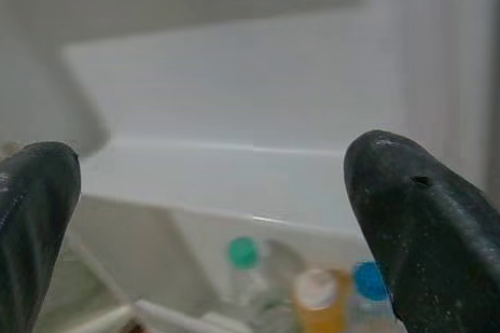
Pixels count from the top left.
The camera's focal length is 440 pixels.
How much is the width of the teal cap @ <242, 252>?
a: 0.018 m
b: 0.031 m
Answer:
b
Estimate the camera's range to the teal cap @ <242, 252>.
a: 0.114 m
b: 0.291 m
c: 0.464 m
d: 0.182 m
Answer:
c
